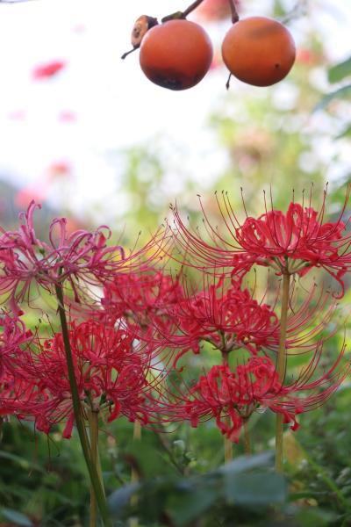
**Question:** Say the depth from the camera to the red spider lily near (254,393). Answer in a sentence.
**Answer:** The distance between the lens and the red spider lily near (254,393) is 1.15 metres.

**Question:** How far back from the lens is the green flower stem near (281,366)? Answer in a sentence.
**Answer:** In camera coordinates, the green flower stem near (281,366) has a depth of 1.17 metres.

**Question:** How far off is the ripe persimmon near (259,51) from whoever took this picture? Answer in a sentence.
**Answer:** Seen from the camera, the ripe persimmon near (259,51) lies at a depth of 1.24 metres.

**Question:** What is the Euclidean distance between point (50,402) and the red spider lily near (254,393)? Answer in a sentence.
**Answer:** A straight line from point (50,402) to the red spider lily near (254,393) would be 0.21 metres long.

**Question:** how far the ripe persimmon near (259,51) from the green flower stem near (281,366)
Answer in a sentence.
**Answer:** The ripe persimmon near (259,51) and the green flower stem near (281,366) sit about 0.32 metres from each other.

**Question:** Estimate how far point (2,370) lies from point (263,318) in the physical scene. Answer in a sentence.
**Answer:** The real-world distance between point (263,318) and point (2,370) is approximately 0.26 metres.

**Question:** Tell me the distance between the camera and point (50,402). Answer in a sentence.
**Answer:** The range from the camera to point (50,402) is 1.20 metres.

